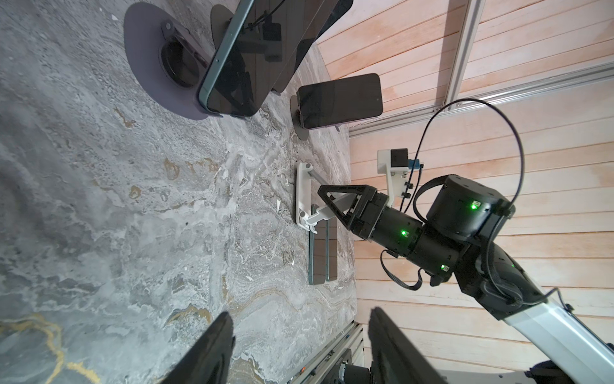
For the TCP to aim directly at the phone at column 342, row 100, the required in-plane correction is 0.078 m right and 0.062 m up.
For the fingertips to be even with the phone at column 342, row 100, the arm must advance 0.348 m.
